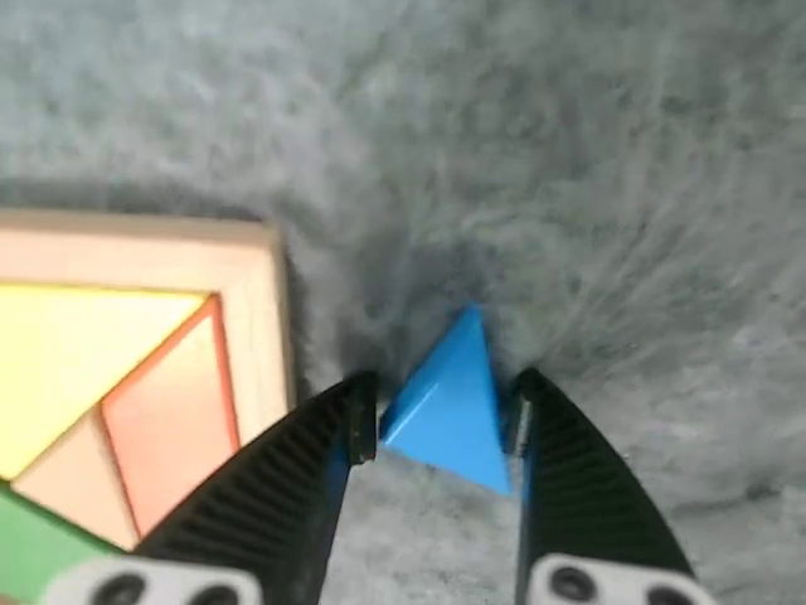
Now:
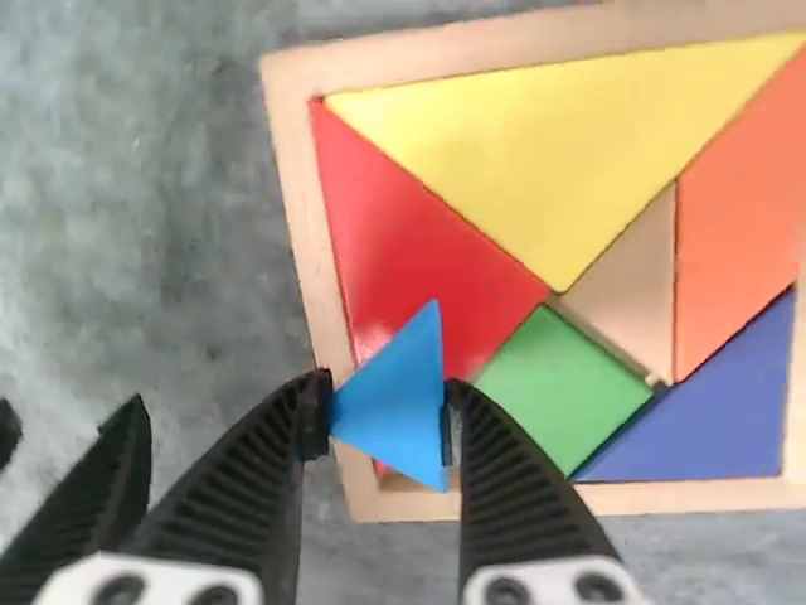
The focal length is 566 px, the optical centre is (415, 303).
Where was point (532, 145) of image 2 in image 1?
out of view
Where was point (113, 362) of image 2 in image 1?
out of view
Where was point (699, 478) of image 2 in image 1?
out of view
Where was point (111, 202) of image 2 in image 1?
out of view
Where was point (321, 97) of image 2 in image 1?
out of view
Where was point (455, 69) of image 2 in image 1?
out of view
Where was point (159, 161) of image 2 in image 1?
out of view
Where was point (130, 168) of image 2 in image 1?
out of view
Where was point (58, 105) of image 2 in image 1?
out of view
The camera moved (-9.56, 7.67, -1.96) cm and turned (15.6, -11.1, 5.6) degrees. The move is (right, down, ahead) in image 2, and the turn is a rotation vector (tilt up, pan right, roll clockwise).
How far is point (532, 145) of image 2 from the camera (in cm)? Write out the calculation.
Match in image 1: out of view, so can't triangulate
Depth by eye ≈ 12.4 cm
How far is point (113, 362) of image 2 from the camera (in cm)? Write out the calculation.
Match in image 1: out of view, so can't triangulate
Depth by eye ≈ 17.6 cm
